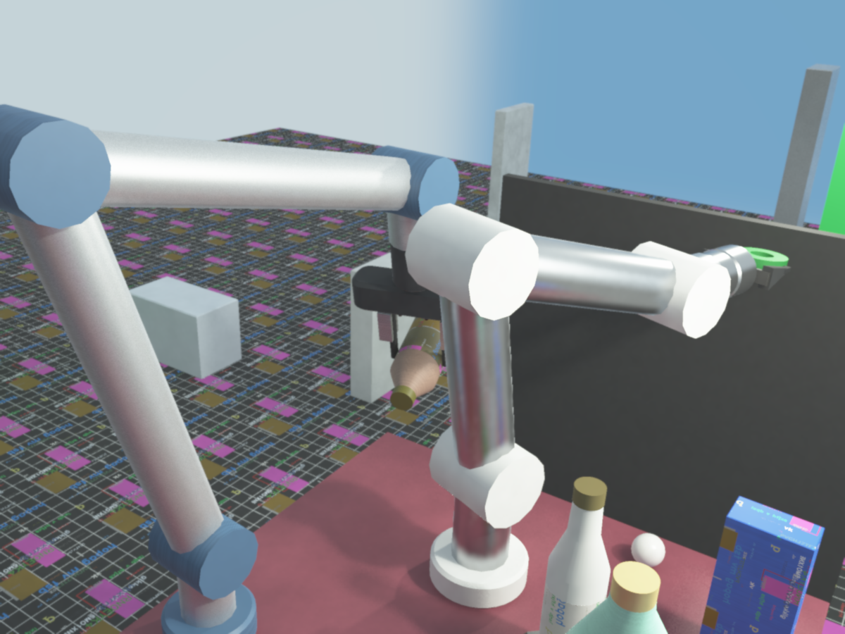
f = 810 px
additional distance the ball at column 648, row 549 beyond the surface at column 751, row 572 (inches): 6.9
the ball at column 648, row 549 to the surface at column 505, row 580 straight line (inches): 7.4
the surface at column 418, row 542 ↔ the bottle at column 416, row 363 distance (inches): 8.9
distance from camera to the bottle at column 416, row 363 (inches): 40.1
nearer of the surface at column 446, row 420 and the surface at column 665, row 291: surface at column 665, row 291
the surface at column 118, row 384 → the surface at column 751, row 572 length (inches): 24.6
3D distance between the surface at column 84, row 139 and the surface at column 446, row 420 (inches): 84.9
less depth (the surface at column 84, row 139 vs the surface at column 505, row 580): surface at column 84, row 139
